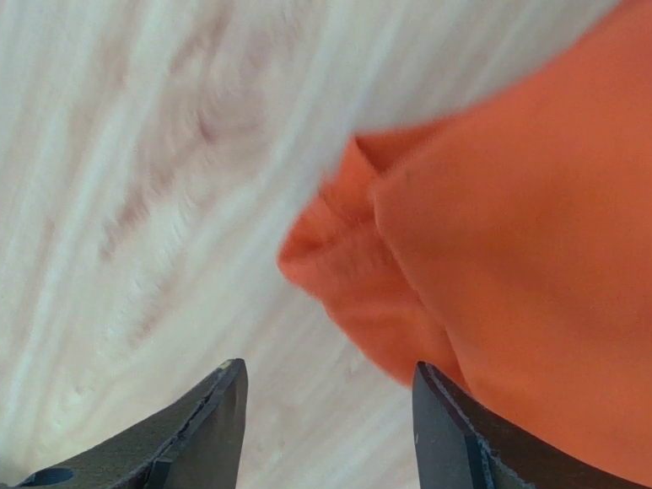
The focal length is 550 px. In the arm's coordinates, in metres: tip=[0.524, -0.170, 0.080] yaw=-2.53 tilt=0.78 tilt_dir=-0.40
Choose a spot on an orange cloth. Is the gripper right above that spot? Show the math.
Orange cloth: pixel (585, 243)
Spot straight below the gripper: (398, 333)
Gap right in the picture ≈ 0.057 m
Gap up in the picture ≈ 0.037 m
Picture right, in the arm's axes = (cos(yaw), sin(yaw)) = (cos(-2.53), sin(-2.53)) = (-0.819, -0.574)
Picture up, in the arm's axes = (-sin(yaw), cos(yaw)) = (0.574, -0.819)
Move = gap right × picture right + gap up × picture up = 0.057 × (-0.819, -0.574) + 0.037 × (0.574, -0.819) = (-0.025, -0.063) m
New position = tip + move = (0.524, -0.170) + (-0.025, -0.063) = (0.499, -0.233) m
Distance to move = √((-0.025)² + (-0.063)²) = 0.068 m
Lined up (within 0.02 m)? 0.068 ≥ 0.02, so no
